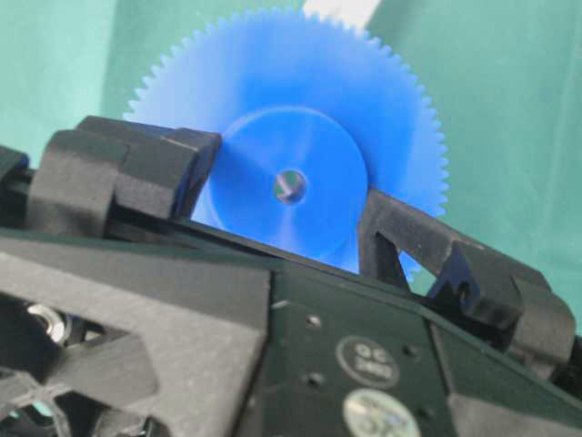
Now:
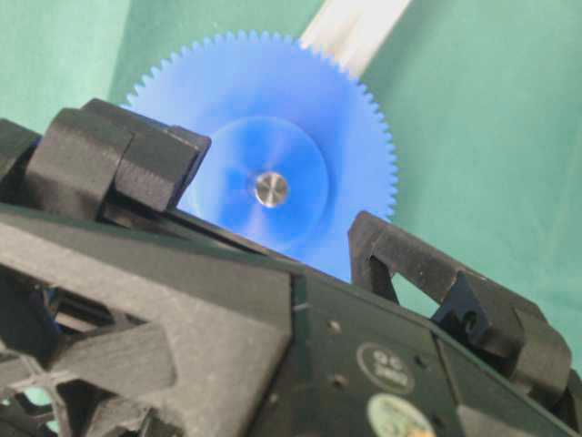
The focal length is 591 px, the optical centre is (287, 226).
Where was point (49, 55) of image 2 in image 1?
[53, 34]
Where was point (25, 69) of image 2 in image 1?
[30, 46]
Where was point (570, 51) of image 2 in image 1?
[542, 48]
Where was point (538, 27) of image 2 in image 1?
[512, 25]
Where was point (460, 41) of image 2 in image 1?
[438, 35]
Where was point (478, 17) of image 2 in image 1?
[456, 13]
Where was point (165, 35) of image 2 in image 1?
[162, 20]
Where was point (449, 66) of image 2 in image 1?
[427, 58]
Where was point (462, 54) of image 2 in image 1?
[440, 47]
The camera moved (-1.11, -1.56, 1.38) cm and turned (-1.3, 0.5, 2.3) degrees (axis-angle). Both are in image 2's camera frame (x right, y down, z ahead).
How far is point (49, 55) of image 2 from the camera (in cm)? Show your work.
In image 1: (53, 34)
Lens distortion: small
Corrected for the turn = (53, 34) rotated by (1.3, -0.5, -2.3) degrees = (37, 28)
Shift in y = 28 - 55 = -27 px
Pixels from centre = 28 - 226 = -198 px
Depth = (focal length * move down - pixels from centre * move ahead) / shift = (591 * (-1.56) - (-198) * 1.38) / (-27) = (-921.96 - (-273.24)) / (-27) = -648.72 / (-27) = 24.0 cm
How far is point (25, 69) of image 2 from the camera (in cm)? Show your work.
In image 1: (30, 46)
Lens distortion: small
Corrected for the turn = (30, 46) rotated by (1.3, -0.5, -2.3) degrees = (15, 41)
Shift in y = 41 - 69 = -28 px
Pixels from centre = 41 - 226 = -185 px
Depth = (focal length * move down - pixels from centre * move ahead) / shift = (591 * (-1.56) - (-185) * 1.38) / (-28) = (-921.96 - (-255.3)) / (-28) = -666.66 / (-28) = 23.8 cm
